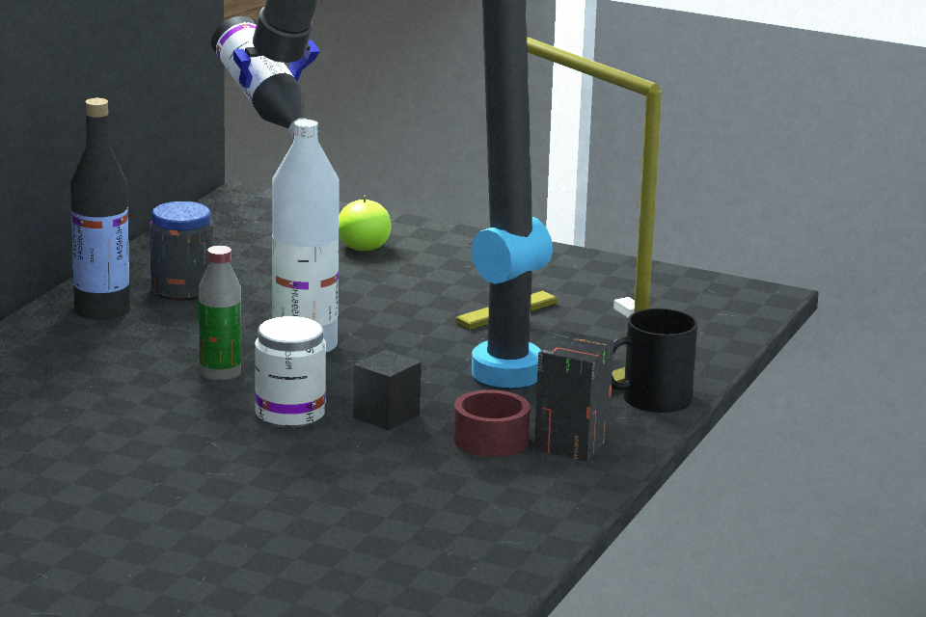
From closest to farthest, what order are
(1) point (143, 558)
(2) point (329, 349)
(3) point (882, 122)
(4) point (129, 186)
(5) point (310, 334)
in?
(1) point (143, 558), (5) point (310, 334), (2) point (329, 349), (4) point (129, 186), (3) point (882, 122)

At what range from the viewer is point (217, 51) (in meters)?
3.670

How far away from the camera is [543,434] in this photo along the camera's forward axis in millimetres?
3224

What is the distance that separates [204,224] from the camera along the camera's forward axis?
142.68 inches

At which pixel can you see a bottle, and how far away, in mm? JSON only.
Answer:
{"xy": [266, 74], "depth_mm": 3599}

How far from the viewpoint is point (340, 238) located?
3.837m

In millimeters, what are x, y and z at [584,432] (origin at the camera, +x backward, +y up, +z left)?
(-3201, -151, -148)

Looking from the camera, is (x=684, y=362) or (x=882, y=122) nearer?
(x=684, y=362)

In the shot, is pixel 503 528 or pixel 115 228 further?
pixel 115 228

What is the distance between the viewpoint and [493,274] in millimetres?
3357

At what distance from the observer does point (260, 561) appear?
295.2 cm

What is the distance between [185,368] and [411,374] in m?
0.334

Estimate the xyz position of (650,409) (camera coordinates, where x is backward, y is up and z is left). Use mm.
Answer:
(-3353, -129, -240)

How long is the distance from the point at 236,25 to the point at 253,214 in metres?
0.404

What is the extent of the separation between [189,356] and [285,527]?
20.06 inches

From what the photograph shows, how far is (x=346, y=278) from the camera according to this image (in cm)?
374.6

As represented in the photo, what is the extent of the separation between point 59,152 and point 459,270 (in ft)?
1.955

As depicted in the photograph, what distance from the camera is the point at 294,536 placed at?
3.010 meters
